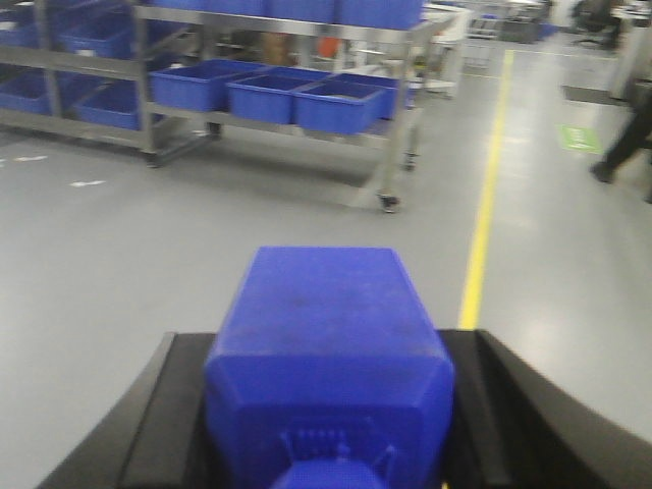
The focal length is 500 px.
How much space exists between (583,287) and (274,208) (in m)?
1.395

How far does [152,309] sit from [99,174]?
4.088 ft

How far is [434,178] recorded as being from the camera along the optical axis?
2.907m

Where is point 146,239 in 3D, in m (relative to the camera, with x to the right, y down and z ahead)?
(-0.764, 0.056, 2.148)

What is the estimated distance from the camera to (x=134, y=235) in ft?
7.131

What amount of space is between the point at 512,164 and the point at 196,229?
6.510 feet

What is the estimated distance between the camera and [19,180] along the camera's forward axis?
2.588 meters

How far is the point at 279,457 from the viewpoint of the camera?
0.082 metres

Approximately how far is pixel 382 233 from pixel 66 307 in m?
1.284

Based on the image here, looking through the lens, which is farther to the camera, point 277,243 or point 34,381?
point 277,243

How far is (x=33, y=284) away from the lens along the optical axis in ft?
6.147

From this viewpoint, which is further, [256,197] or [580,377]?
[256,197]

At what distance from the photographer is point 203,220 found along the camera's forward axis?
2.321 metres

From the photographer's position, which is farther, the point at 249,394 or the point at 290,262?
the point at 290,262

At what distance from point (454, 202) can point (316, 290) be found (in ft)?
8.562

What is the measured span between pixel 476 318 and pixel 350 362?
1.812 metres

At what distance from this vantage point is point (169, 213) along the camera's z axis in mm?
2366

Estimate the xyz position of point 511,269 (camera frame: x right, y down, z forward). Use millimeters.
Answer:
(761, 175, 2077)

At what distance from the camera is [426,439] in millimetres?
83

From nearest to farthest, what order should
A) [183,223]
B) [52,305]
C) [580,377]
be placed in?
[580,377] → [52,305] → [183,223]

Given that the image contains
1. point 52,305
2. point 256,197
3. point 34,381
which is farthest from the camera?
point 256,197

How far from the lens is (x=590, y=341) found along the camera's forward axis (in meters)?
1.730

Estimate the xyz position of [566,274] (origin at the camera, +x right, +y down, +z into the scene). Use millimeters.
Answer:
(981, 195, 2072)
